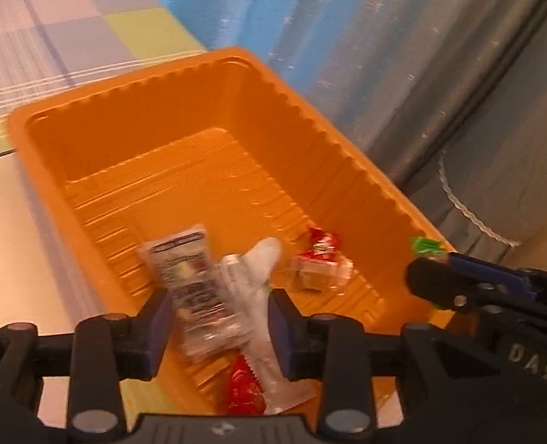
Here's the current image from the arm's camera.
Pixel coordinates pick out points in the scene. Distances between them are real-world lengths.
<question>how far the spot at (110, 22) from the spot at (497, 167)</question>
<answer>0.967 meters</answer>
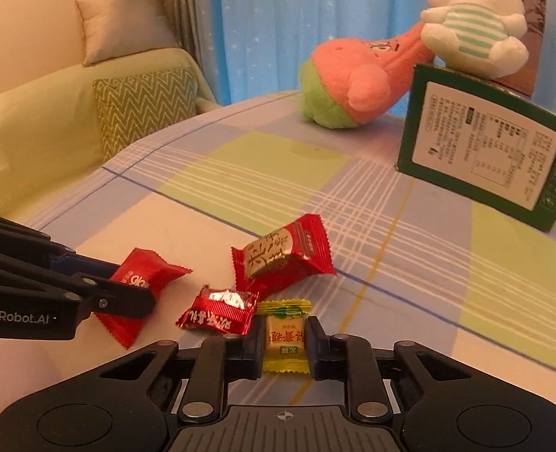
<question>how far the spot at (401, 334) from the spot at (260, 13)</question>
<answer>1.112 meters</answer>
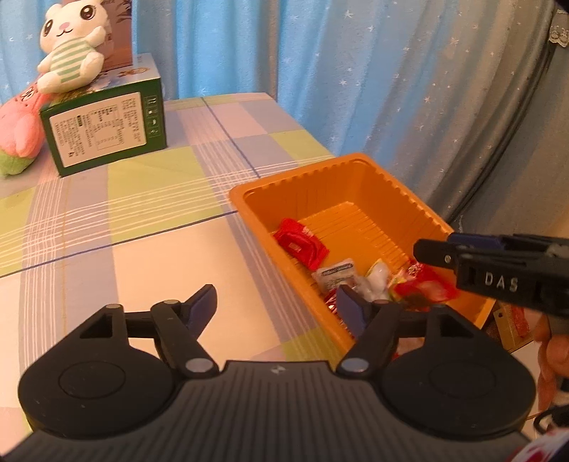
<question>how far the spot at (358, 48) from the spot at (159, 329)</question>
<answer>0.775 meters</answer>
